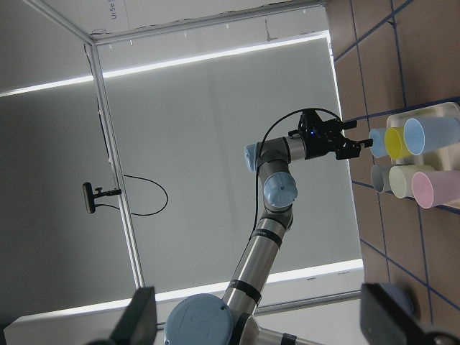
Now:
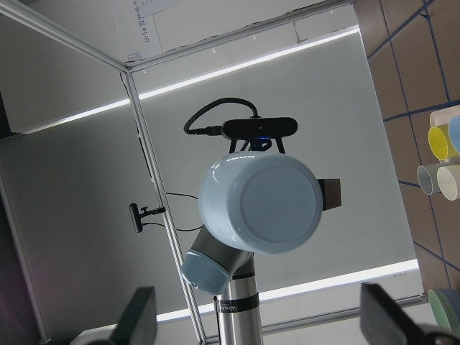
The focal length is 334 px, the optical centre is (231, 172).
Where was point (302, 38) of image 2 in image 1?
[272, 36]
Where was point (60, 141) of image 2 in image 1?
[9, 113]
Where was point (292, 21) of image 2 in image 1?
[267, 15]
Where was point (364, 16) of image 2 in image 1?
[335, 20]
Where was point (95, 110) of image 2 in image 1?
[52, 84]
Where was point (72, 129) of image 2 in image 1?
[25, 102]
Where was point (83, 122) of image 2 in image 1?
[38, 96]
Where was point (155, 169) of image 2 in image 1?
[114, 150]
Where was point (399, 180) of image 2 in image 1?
[353, 180]
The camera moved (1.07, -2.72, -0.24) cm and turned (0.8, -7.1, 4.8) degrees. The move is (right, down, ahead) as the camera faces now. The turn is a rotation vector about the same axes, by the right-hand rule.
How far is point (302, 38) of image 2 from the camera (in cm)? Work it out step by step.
Same point in image 1: (272, 36)
Lens distortion: small
With the camera's turn undone = (272, 36) rotated by (-0.8, 7.1, -4.8) degrees = (303, 34)
Shift in y = 34 − 38 = -4 px, too small to triangulate
Estimated depth ≈ 224.8 cm
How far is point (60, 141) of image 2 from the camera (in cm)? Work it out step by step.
Same point in image 1: (9, 113)
Lens distortion: small
With the camera's turn undone = (9, 113) rotated by (-0.8, 7.1, -4.8) degrees = (61, 138)
Shift in y = 138 − 141 = -3 px, too small to triangulate
Estimated depth ≈ 256.7 cm
